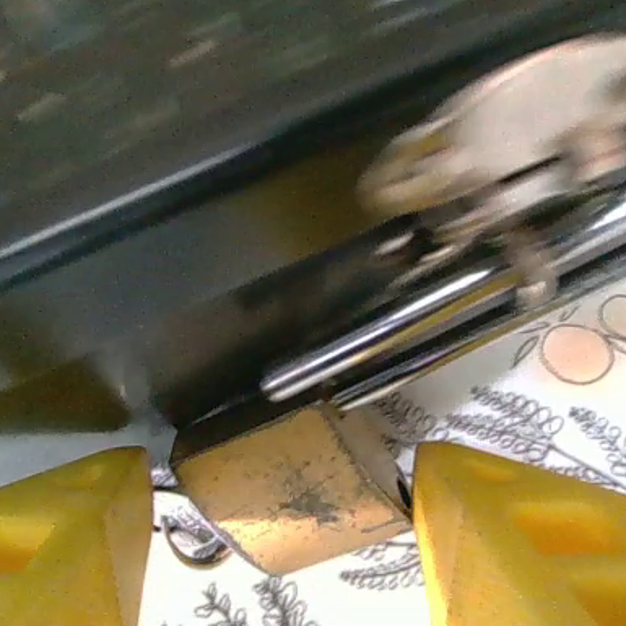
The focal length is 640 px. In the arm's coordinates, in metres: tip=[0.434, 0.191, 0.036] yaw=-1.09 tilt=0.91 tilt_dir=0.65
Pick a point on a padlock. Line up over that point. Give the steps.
Padlock: at (278, 490)
Going straight down, the gripper lands at: (282, 477)
Gap right in the picture ≈ 0.000 m
Gap up in the picture ≈ -0.002 m
Picture right, in the arm's axes = (cos(yaw), sin(yaw)) = (cos(-1.09), sin(-1.09)) = (0.462, -0.887)
Picture up, in the arm's axes = (-sin(yaw), cos(yaw)) = (0.887, 0.462)
Move = gap right × picture right + gap up × picture up = 0.000 × (0.462, -0.887) + (-0.002) × (0.887, 0.462) = (-0.002, -0.001) m
Target = tip + move = (0.434, 0.191) + (-0.002, -0.001) = (0.432, 0.190) m
Distance to move = √((-0.002)² + (-0.001)²) = 0.002 m
Lined up before the move (within 0.02 m)? 0.002 < 0.02, so yes
